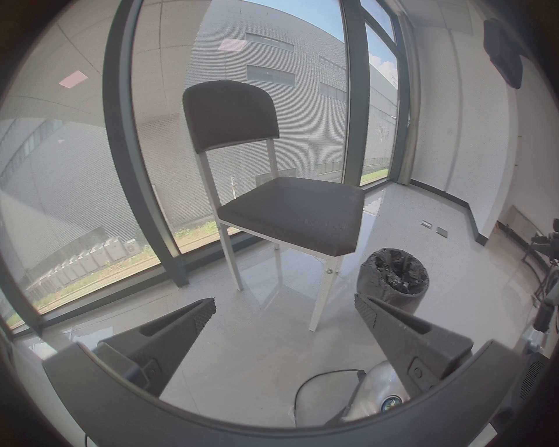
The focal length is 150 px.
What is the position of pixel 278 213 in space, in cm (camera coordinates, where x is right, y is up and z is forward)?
(-0.2, 2.5, 35.2)

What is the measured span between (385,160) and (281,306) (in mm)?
2333

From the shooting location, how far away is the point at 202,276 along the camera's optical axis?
2.325 feet

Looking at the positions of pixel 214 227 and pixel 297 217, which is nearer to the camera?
pixel 297 217

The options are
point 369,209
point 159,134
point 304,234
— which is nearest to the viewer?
point 304,234

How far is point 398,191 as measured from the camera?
66.94 inches

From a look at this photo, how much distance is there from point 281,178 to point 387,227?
0.961m

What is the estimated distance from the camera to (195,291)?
0.633 m

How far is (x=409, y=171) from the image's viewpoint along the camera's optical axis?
1.806 meters

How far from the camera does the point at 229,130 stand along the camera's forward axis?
0.375 meters

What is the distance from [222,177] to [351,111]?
1145mm

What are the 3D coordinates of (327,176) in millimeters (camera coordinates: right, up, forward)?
(400, 399, 1201)

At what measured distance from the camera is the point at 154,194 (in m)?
0.550

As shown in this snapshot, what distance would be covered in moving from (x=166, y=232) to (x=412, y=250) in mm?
1451

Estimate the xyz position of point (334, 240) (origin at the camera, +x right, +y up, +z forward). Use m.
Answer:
(0.099, -0.030, 0.263)

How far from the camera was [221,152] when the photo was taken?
656mm

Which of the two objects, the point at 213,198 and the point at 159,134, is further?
the point at 159,134

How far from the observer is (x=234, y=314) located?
55.1 centimetres

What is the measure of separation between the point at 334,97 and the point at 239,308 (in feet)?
4.784

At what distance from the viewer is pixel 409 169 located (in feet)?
5.869

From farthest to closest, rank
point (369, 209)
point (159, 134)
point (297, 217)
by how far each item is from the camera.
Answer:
point (369, 209) > point (159, 134) > point (297, 217)

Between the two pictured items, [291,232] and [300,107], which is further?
[300,107]

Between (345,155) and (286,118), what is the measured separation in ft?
2.295
